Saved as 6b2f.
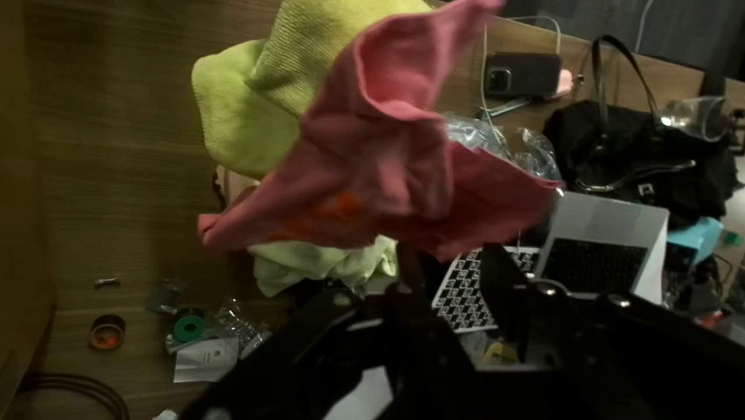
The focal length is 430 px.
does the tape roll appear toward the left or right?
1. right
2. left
2. left
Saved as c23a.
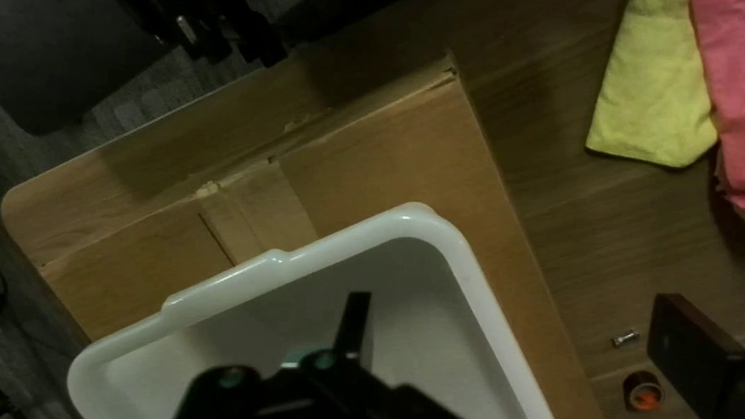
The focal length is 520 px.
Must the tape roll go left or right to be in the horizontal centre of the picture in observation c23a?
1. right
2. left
2. left
